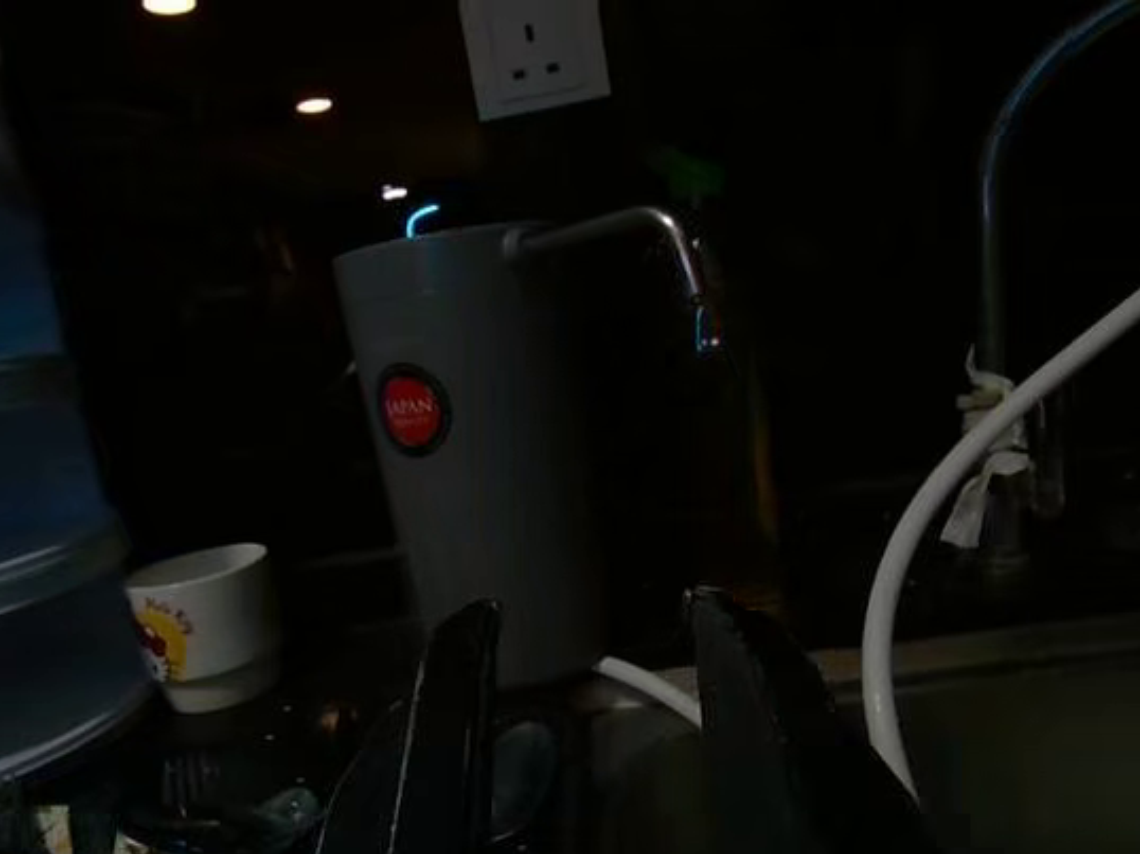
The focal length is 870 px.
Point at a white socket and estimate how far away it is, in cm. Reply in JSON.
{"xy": [530, 51], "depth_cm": 51.3}
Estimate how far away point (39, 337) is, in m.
0.52
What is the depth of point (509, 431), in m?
0.43
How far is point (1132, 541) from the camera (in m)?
0.51
